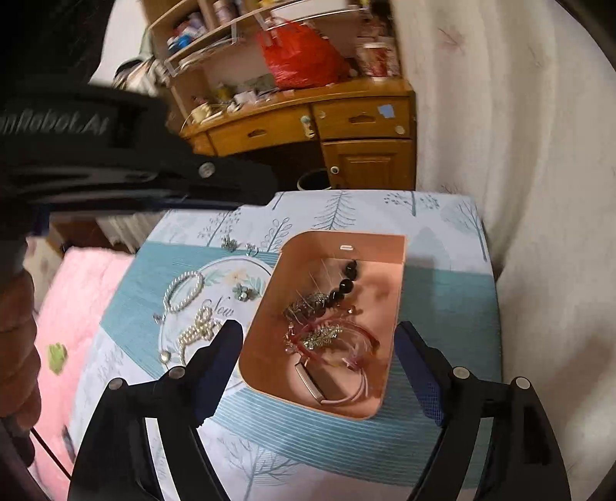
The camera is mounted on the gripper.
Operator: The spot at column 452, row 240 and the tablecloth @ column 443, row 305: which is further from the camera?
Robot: the spot at column 452, row 240
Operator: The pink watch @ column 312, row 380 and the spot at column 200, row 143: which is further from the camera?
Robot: the spot at column 200, row 143
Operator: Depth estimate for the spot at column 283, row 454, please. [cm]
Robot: ~17.1 cm
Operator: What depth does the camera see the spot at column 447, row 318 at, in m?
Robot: ~0.234 m
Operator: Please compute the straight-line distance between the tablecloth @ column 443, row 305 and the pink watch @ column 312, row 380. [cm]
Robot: ~17.1 cm
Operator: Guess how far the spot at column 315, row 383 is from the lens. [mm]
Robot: ~215 mm
